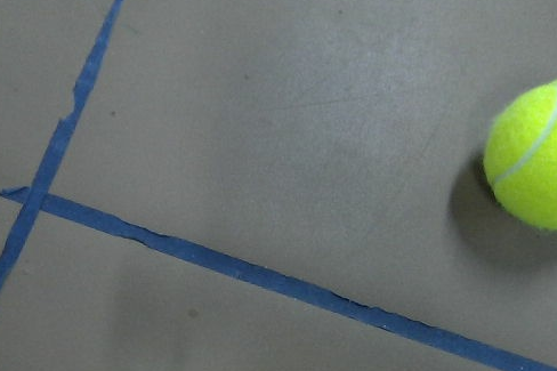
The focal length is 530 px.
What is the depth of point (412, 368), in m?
0.26
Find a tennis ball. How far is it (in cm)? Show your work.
Location: (545, 146)
Endpoints: (543, 85), (543, 227)
Size in the image = 227 - 85 = 142 px
Actual size ≈ 6.4 cm
Depth = focal length × actual size / size in the image = 530 × 6.4 / 142 = 23.9 cm
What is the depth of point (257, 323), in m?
0.27
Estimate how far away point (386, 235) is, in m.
0.27
